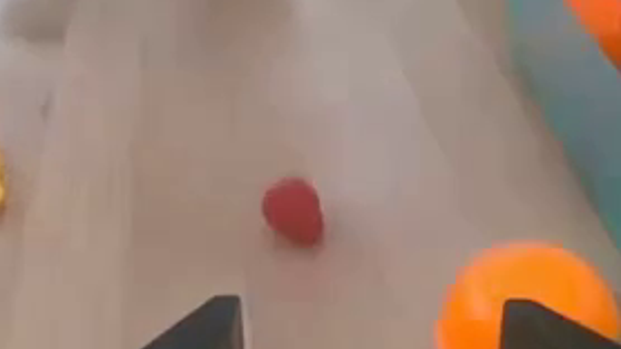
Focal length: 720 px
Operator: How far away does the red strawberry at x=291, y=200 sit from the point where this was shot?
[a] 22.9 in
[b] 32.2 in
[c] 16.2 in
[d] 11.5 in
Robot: d
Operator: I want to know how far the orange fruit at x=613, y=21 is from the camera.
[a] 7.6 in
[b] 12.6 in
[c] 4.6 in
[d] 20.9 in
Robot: b
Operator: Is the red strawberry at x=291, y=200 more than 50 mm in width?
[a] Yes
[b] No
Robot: b
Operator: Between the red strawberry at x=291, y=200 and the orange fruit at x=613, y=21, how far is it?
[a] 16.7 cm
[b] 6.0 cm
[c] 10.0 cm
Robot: a
